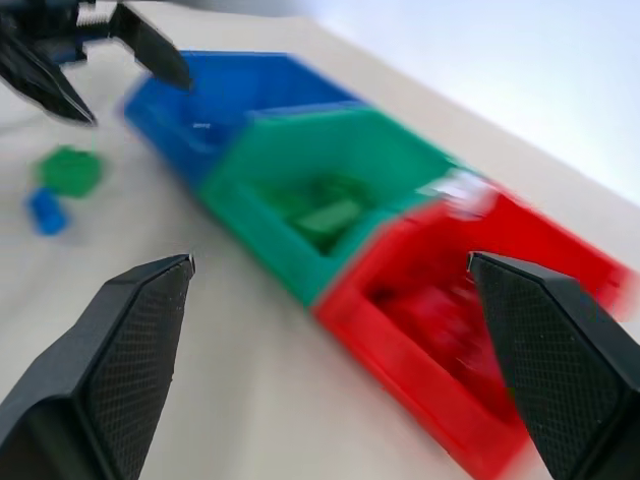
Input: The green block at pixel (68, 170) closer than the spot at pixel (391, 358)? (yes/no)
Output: no
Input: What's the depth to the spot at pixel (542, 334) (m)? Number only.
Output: 0.073
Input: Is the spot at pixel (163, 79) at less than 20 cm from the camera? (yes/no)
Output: no
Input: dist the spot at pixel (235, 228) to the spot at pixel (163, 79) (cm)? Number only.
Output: 12.5
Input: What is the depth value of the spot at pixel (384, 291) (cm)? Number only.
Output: 24.1
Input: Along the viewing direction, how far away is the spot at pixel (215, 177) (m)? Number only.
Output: 0.268
